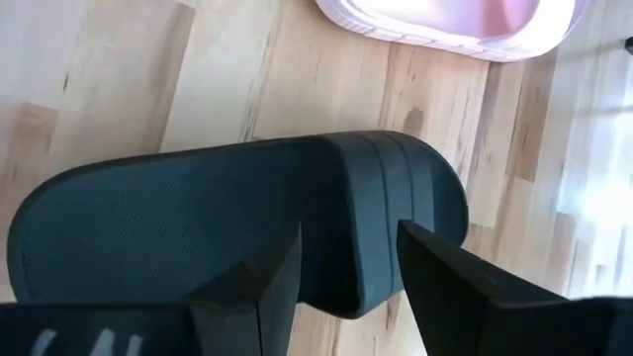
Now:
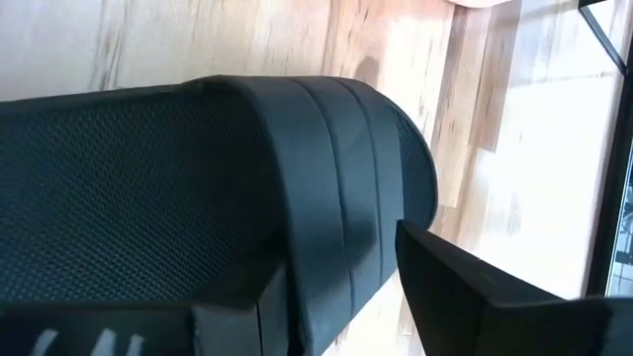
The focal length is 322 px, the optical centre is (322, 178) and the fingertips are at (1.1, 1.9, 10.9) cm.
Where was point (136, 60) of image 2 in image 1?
[265, 121]
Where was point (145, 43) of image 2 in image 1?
[270, 110]
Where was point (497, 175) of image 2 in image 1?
[537, 201]
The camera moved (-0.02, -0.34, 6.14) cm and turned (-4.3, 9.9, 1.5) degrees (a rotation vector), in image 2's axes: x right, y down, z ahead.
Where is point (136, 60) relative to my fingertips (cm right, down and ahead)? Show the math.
Same point in image 1: (265, 121)
Lens distortion: small
With the camera's turn undone = (265, 121) rotated by (4.3, -9.9, -1.5) degrees = (202, 95)
Shift in x = 202 - 136 = 66 px
Pixels from centre = 202 - 322 = -120 px
Depth = (focal length * move right - pixels from centre * move ahead) / shift = (322 * (-0.02) - (-120) * 6.14) / 66 = (-6.44 - (-736.8)) / 66 = 730.36 / 66 = 11.1 cm
Right of the camera = (x - centre x) * depth / focal length = (136 - 322) * 11.1 / 322 = -6.4 cm
Down from the camera = (y - centre y) * depth / focal length = (60 - 178) * 11.1 / 322 = -4.1 cm
From the fingertips = (right, down, depth) - fingertips = (-6.4, -4.1, 11.1) - (1.1, 1.9, 10.9) = (-7.5, -6.0, 0.2) cm
Between the fingers? no
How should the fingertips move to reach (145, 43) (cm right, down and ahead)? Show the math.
Same point in image 1: (270, 110)
Lens distortion: small
With the camera's turn undone = (270, 110) rotated by (4.3, -9.9, -1.5) degrees = (207, 83)
Shift in x = 207 - 145 = 62 px
Pixels from centre = 207 - 322 = -115 px
Depth = (focal length * move right - pixels from centre * move ahead) / shift = (322 * (-0.02) - (-115) * 6.14) / 62 = (-6.44 - (-706.1)) / 62 = 699.66 / 62 = 11.3 cm
Right of the camera = (x - centre x) * depth / focal length = (145 - 322) * 11.3 / 322 = -6.2 cm
Down from the camera = (y - centre y) * depth / focal length = (43 - 178) * 11.3 / 322 = -4.7 cm
From the fingertips = (right, down, depth) - fingertips = (-6.2, -4.7, 11.3) - (1.1, 1.9, 10.9) = (-7.3, -6.6, 0.4) cm
Between the fingers? no
